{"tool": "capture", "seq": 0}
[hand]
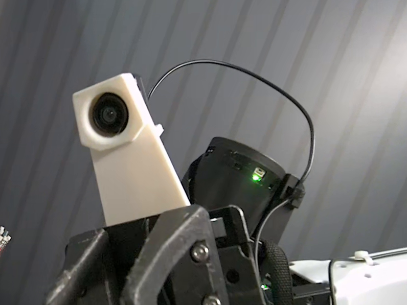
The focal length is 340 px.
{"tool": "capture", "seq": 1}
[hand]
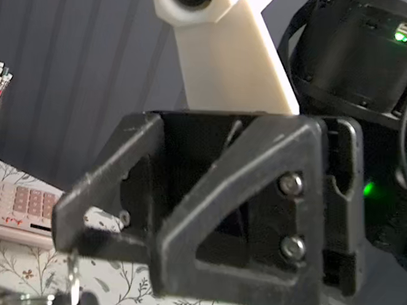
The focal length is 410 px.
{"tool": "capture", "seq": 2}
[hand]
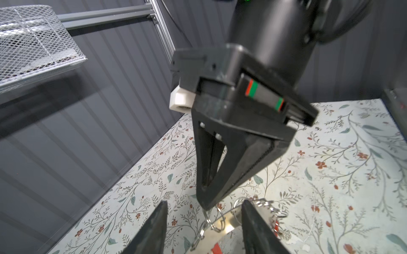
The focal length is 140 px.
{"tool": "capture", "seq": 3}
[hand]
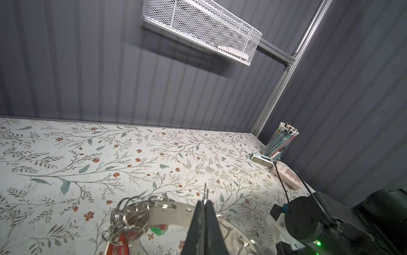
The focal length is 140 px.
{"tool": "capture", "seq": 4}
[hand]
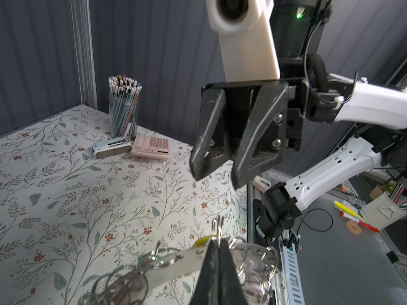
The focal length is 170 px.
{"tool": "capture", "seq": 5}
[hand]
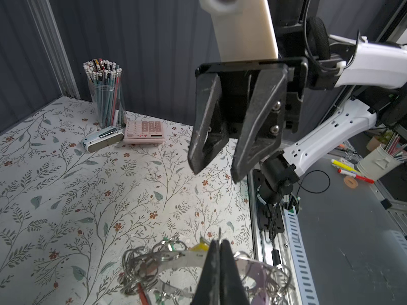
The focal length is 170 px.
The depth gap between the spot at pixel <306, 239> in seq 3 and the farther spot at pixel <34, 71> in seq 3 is 235 mm.
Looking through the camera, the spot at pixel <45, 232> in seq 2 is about 400 mm away.
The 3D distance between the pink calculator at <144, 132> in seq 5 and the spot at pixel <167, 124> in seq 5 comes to 116 mm.
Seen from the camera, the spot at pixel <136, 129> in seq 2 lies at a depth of 594 mm.
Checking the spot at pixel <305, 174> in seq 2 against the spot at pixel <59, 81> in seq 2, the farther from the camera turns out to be the spot at pixel <59, 81> in seq 2.
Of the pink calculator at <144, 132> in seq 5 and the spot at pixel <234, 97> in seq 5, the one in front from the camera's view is the spot at pixel <234, 97> in seq 5.
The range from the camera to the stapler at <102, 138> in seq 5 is 534 mm.
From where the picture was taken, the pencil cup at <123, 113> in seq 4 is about 566 mm away.
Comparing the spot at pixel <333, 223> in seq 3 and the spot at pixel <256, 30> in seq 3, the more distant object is the spot at pixel <256, 30> in seq 3.
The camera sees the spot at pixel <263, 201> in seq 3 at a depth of 485 mm.
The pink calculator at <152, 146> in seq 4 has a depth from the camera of 605 mm.
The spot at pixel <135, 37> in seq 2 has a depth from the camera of 576 mm.
